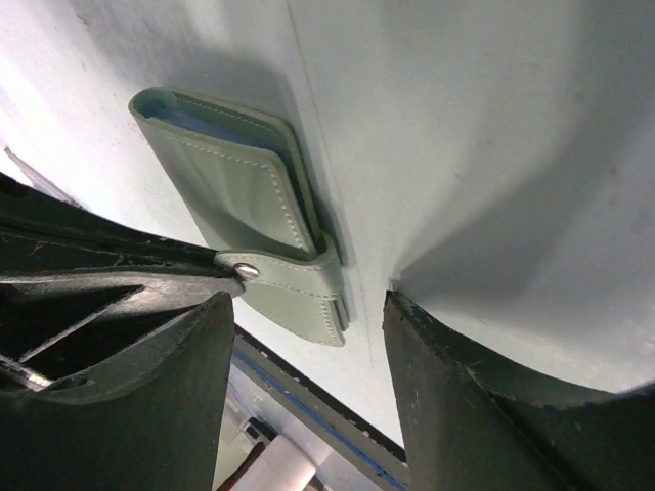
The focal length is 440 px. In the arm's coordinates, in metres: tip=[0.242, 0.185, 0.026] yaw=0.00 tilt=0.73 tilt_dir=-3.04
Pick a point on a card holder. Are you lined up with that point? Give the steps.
Card holder: at (224, 147)
Going straight down, the gripper lands at: (319, 287)
Error right in the image ≈ -0.032 m
Error up in the image ≈ 0.047 m
Image right, in the arm's axes = (cos(yaw), sin(yaw)) = (cos(0.00), sin(0.00)) = (1.000, 0.000)
Image up, in the arm's axes = (-sin(yaw), cos(yaw)) = (0.000, 1.000)
Move = error right * image right + error up * image up = -0.032 * (1.000, 0.000) + 0.047 * (0.000, 1.000) = (-0.032, 0.047) m
Target = tip + move = (0.242, 0.185) + (-0.032, 0.047) = (0.210, 0.232) m
Length of the move = sqrt((-0.032)^2 + 0.047^2) = 0.057 m
Lined up (within 0.02 m)? 0.057 >= 0.02, so no
